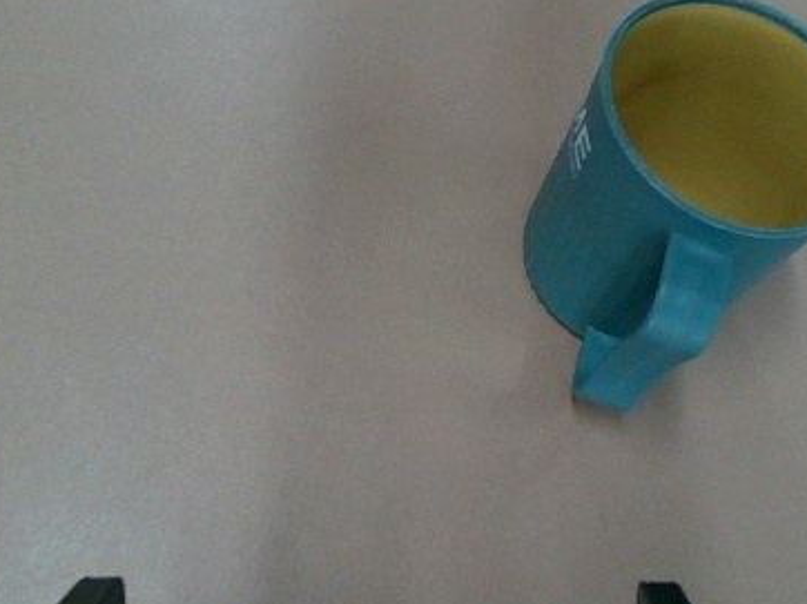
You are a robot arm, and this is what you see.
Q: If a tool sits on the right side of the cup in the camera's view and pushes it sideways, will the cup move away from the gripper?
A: No.
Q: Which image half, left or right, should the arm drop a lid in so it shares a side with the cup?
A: Right.
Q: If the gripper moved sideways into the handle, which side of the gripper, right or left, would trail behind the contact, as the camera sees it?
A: Left.
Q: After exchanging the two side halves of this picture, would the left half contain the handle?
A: Yes.
